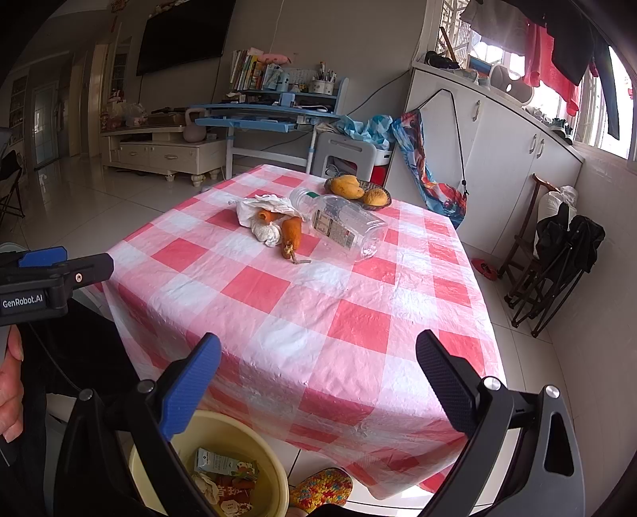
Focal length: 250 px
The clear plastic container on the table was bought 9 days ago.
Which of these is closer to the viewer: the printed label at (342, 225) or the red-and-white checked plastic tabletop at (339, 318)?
The red-and-white checked plastic tabletop.

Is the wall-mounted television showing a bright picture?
No, its screen is dark.

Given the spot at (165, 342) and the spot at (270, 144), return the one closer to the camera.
The spot at (165, 342).

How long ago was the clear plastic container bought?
9 days ago

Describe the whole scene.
A table with a red and white checked cover stands in a tiled room, holding a clear plastic container, a dish of yellowish food and some orange items on a crumpled white bag. Behind it are a blue desk with books, a dark television on the wall and white cupboards below a window with hanging clothes. Black gripper jaws and a yellowish bin with rubbish in it are in the foreground.

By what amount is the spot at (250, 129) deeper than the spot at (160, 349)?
122.5 cm.

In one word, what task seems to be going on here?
Tidying

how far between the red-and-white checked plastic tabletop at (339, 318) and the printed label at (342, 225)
12.2 cm.

